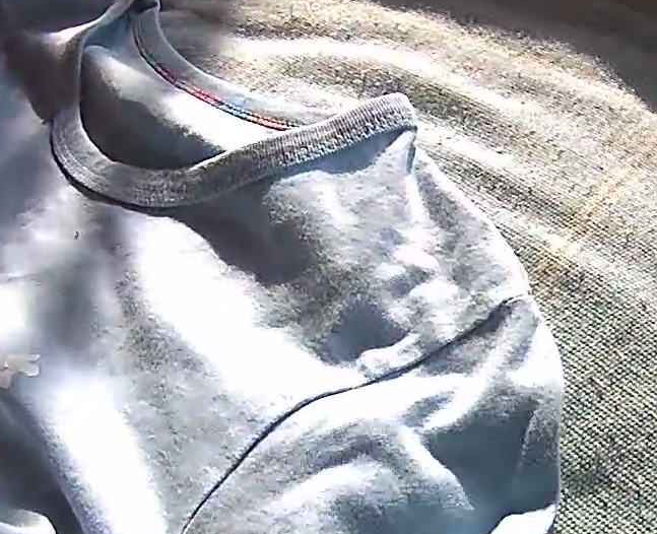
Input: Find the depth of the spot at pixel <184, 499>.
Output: 16.9 centimeters
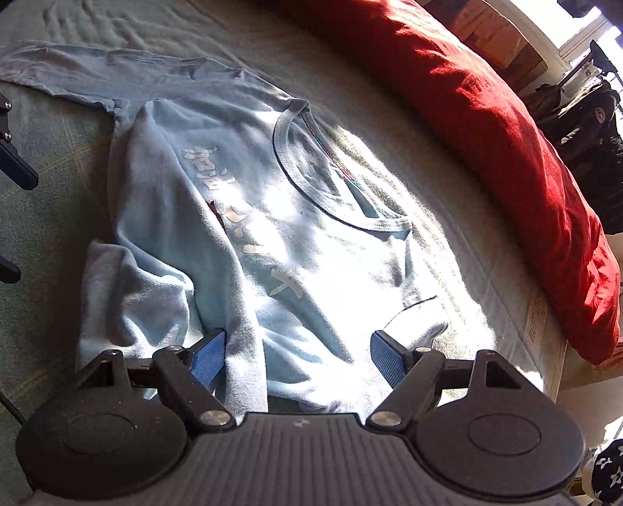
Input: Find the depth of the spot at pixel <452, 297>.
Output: 30.2 centimeters
